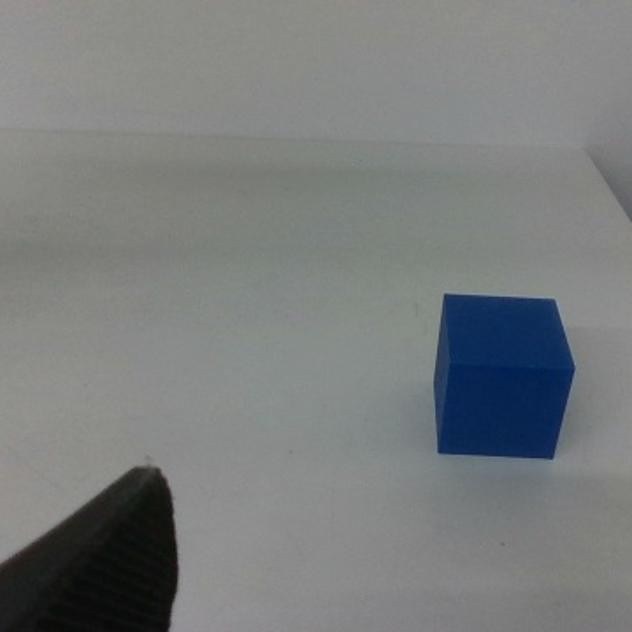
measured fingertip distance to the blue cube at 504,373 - 19 centimetres
